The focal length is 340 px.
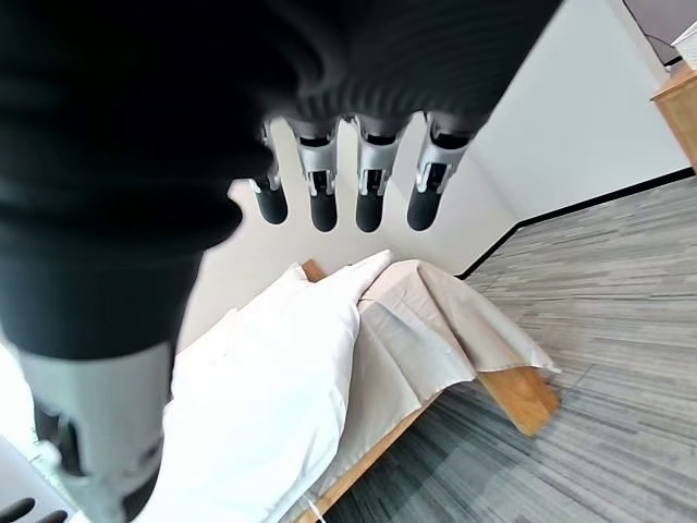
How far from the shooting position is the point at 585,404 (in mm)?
845

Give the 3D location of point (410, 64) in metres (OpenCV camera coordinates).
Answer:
(0.015, -0.042, 0.068)

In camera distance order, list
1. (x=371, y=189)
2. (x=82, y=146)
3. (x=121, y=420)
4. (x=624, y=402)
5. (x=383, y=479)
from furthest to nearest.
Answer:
1. (x=383, y=479)
2. (x=624, y=402)
3. (x=371, y=189)
4. (x=121, y=420)
5. (x=82, y=146)

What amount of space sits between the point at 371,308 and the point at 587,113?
1.363m

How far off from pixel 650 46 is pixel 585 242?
2.373 ft

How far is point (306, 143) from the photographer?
13.7 centimetres

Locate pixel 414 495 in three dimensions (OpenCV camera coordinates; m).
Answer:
(0.228, 0.601, 0.956)

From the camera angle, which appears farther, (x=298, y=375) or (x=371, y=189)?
(x=298, y=375)

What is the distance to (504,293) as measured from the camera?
5.092 feet

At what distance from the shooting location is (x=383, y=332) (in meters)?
0.811

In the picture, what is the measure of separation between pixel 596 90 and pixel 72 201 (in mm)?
1837

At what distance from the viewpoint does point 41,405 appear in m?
0.064

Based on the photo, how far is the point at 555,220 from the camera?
5.750ft

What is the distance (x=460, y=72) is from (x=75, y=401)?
0.324 feet

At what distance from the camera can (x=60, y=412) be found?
6.4cm

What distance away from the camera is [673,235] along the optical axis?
1.111 meters

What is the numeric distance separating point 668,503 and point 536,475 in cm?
24.2

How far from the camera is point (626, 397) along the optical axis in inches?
31.03

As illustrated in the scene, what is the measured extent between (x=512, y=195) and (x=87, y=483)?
2161 mm

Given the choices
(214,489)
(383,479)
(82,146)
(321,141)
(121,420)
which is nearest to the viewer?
(82,146)

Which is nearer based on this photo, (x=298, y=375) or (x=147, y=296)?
(x=147, y=296)

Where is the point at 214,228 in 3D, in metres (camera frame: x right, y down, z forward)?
(-0.022, -0.009, 0.063)

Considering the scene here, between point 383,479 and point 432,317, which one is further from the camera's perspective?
point 383,479
